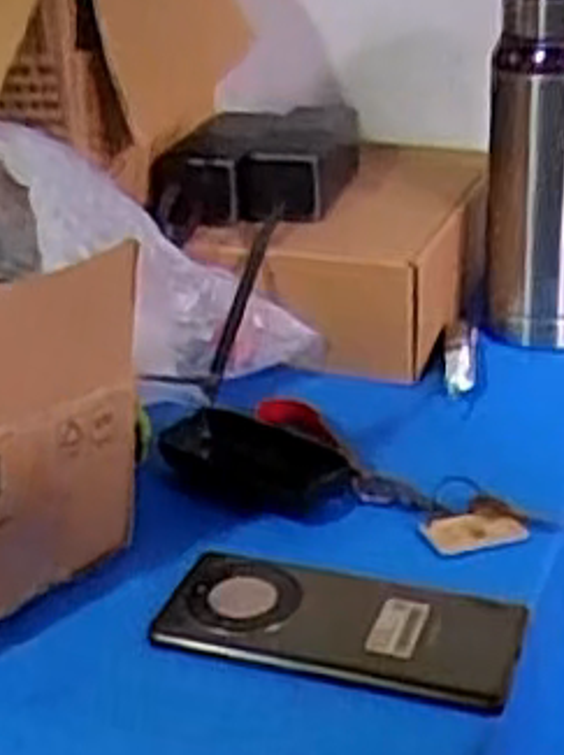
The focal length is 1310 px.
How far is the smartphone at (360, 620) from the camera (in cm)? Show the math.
Edges: (168, 597), (517, 665)
Real size across the view ≈ 16.5 cm
Apparent size = √((517 − 168)² + (665 − 597)²) = 356 px
Distance = focal length × real size / apparent size = 1310 × 16.5 / 356 = 60.7 cm
